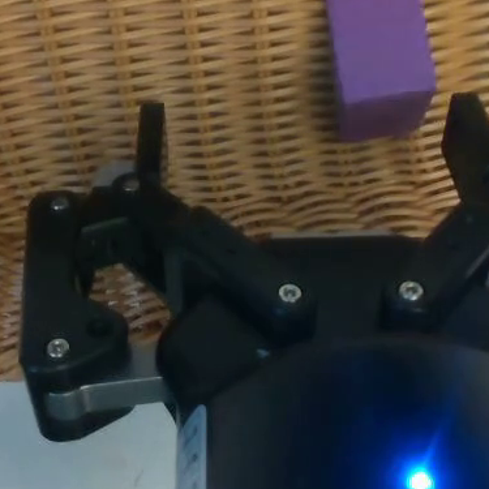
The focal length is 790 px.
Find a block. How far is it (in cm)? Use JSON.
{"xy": [384, 63], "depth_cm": 25.6}
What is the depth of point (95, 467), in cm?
41.0
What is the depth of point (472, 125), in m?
0.20
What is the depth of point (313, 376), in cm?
11.7
